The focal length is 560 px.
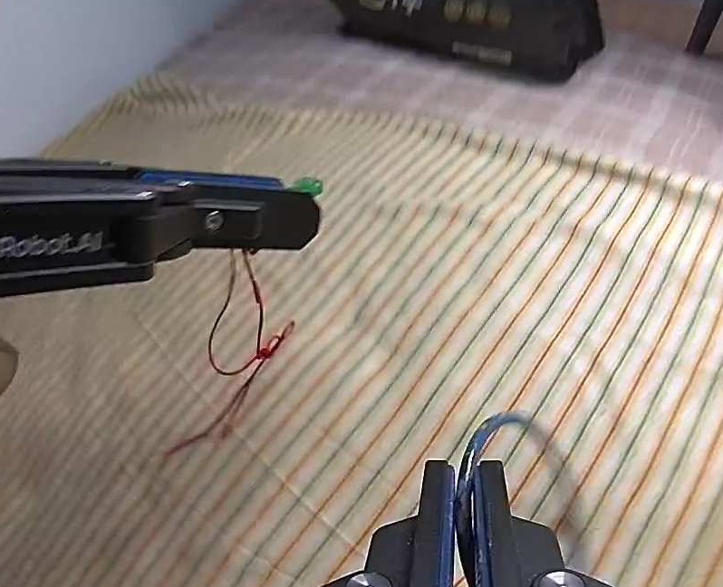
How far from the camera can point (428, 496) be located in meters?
0.10

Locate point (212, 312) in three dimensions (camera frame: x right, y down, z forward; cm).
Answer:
(-7.6, 0.8, 27.5)

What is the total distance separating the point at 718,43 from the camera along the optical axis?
33.3 cm

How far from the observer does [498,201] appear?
0.879 ft

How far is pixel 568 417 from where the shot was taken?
18.8cm

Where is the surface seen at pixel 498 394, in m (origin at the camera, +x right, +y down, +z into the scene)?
(0.051, 0.038, 0.202)

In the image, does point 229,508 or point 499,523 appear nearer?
point 499,523

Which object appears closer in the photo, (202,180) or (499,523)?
(499,523)

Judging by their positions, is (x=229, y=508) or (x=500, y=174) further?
(x=500, y=174)

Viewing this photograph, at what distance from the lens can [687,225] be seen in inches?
8.89

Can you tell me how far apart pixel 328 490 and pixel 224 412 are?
0.06 m

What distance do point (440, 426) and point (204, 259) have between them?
0.17m

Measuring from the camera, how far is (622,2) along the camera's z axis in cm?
40.1

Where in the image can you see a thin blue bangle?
[506,434]

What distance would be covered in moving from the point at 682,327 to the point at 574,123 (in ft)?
0.50

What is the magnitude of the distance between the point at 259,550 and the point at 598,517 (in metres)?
0.12

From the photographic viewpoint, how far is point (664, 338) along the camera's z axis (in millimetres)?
195

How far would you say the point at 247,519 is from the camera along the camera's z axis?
0.20m
